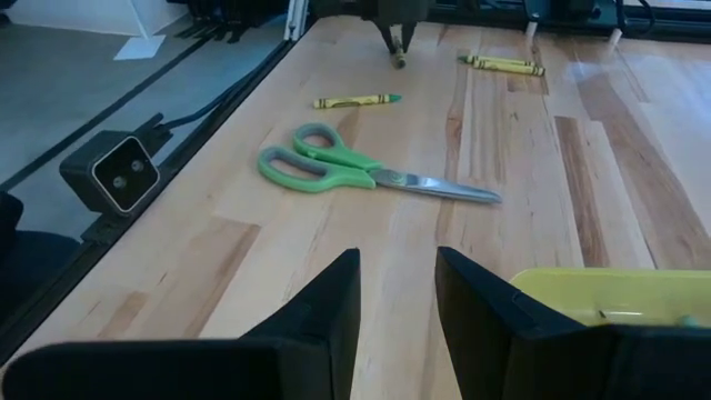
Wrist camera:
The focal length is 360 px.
The yellow crayon at column 529, row 70 is out of line with the gripper, and to fix that it must be moved in the image to the left.
Toward the yellow crayon at column 529, row 70, the scissors at column 344, row 167 needs a camera-frame move of 20.8 centimetres to the right, 12.4 centimetres up and 12.6 centimetres forward.
